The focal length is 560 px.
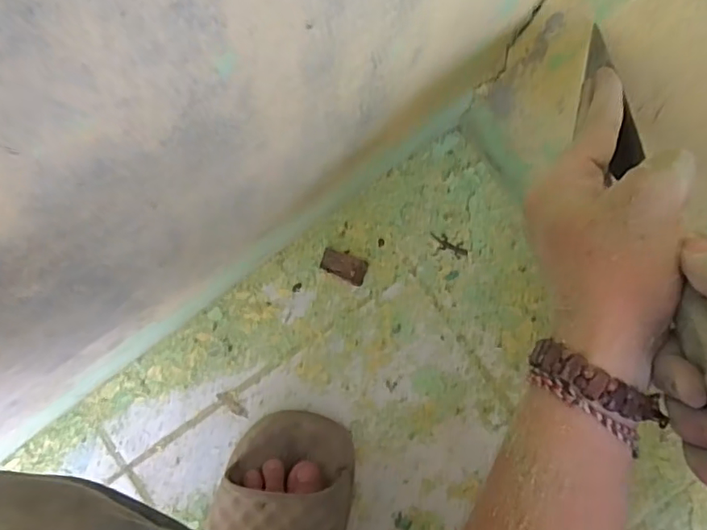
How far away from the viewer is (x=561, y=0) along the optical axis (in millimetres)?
318

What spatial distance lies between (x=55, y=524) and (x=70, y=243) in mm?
98

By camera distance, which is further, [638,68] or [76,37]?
[638,68]

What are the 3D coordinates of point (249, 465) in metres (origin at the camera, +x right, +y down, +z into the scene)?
(-0.087, 0.169, 0.469)

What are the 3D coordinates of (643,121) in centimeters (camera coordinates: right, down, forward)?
(16.3, -8.1, 31.9)

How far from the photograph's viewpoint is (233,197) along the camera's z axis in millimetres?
281

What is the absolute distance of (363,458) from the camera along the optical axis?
490mm

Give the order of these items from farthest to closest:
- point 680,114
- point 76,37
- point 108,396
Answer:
point 108,396, point 680,114, point 76,37

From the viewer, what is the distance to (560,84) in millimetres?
368

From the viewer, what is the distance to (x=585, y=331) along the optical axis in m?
0.22

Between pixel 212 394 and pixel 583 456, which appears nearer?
pixel 583 456

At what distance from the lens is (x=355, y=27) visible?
19.9 cm

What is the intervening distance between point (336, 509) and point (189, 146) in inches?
13.93

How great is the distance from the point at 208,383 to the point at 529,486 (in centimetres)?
33.4

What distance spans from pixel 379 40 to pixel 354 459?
0.37 meters

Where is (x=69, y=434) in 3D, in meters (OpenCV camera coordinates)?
(-0.243, 0.145, 0.475)

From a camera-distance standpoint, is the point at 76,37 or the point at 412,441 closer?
the point at 76,37

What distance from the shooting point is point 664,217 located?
0.718 ft

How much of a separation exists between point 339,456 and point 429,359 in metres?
0.11

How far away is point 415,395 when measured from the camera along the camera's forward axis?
0.50 metres

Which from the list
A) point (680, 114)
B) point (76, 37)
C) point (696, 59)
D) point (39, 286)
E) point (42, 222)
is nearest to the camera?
point (76, 37)

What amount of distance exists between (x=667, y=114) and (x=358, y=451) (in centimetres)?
34.8

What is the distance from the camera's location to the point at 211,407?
0.49m
